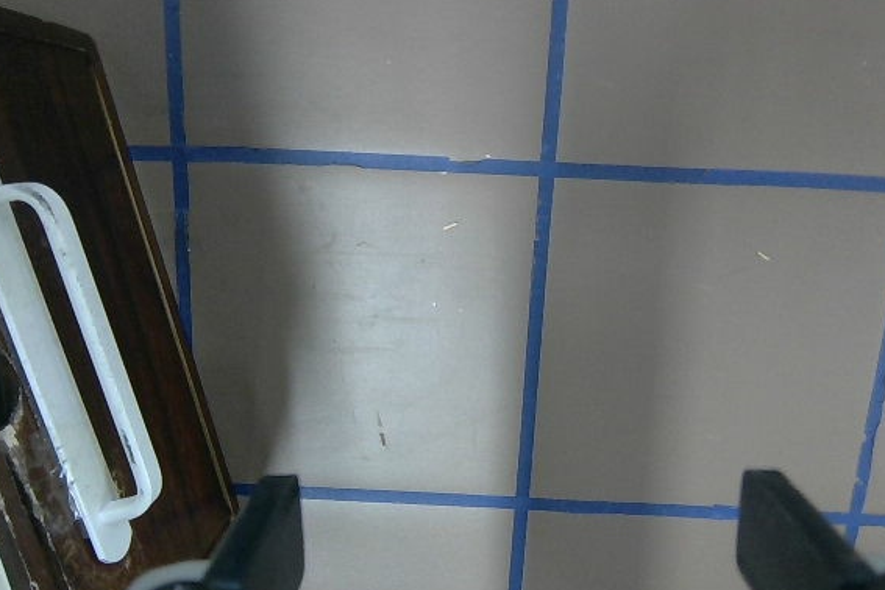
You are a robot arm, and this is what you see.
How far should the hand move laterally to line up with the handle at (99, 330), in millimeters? 181 left
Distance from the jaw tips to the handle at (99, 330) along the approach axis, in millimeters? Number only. 168
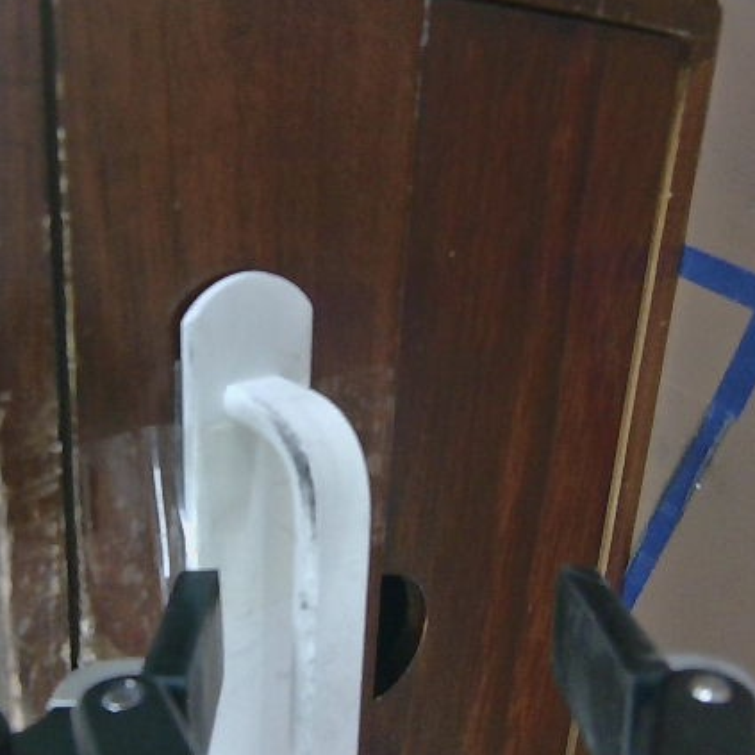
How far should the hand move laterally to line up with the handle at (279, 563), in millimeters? 22 left
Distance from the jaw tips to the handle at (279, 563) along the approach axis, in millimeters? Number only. 23
